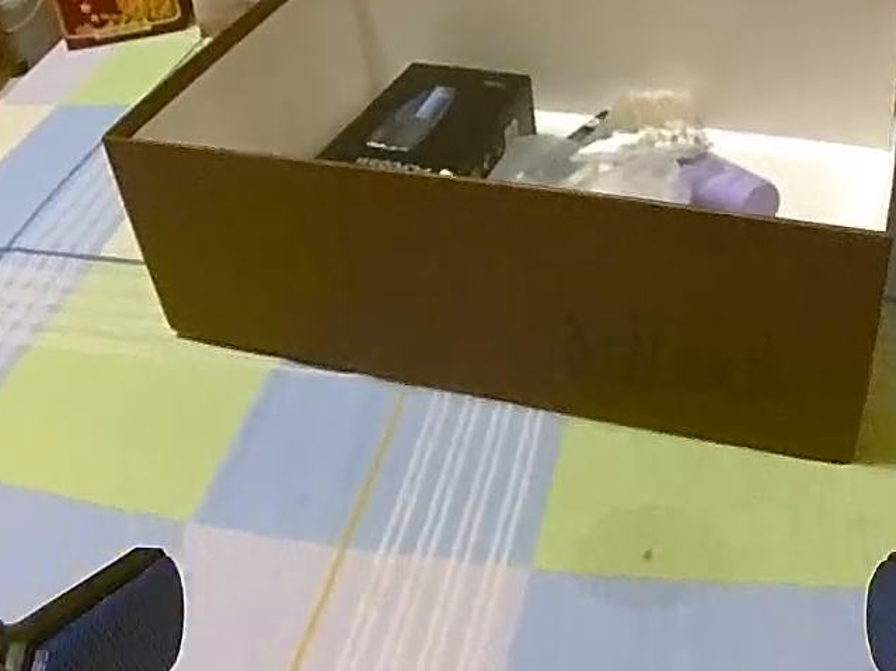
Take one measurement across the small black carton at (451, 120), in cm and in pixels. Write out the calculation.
Actual size ~ 10.0 cm
Edges: (361, 110), (534, 130)
Apparent size = sqrt((534 - 361)**2 + (130 - 110)**2) = 174 px
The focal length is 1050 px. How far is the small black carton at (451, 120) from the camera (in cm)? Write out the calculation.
Depth = focal length * actual size / apparent size = 1050 * 10.0 / 174 = 60.3 cm
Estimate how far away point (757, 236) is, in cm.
35.8
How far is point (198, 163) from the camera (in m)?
0.432
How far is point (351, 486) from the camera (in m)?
0.433
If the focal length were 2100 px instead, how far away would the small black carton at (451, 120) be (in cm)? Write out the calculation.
Depth = focal length * actual size / apparent size = 2100 * 10.0 / 174 = 120.7 cm
